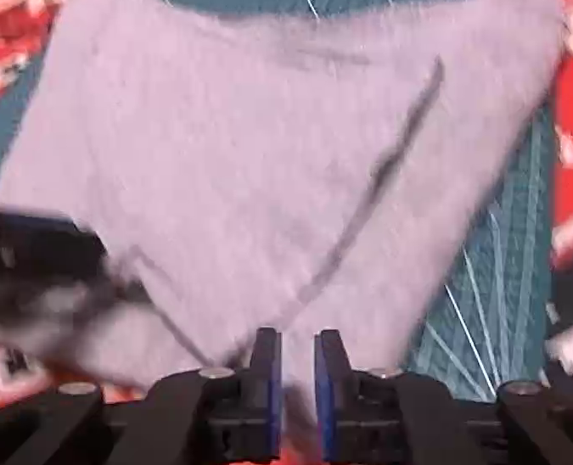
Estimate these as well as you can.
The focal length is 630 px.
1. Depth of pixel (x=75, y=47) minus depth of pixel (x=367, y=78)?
6 centimetres
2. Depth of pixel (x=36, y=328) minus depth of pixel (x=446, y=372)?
3 centimetres
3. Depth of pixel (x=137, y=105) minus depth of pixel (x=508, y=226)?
5 centimetres
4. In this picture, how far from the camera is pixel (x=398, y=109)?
24 centimetres
